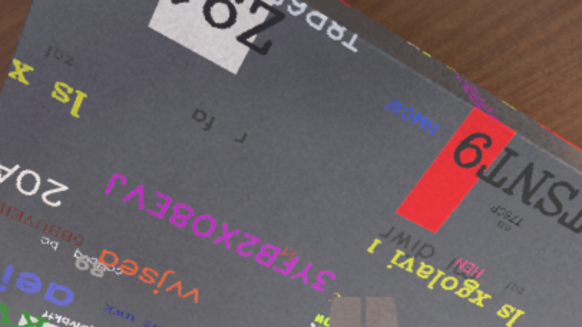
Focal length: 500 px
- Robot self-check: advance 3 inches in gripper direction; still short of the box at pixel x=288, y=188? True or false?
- False.
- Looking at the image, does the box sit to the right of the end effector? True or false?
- False.
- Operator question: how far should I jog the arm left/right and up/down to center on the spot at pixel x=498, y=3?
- Right by 1.8 inches; up by 1.8 inches.
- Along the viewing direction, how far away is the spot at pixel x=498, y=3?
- 6.9 inches.
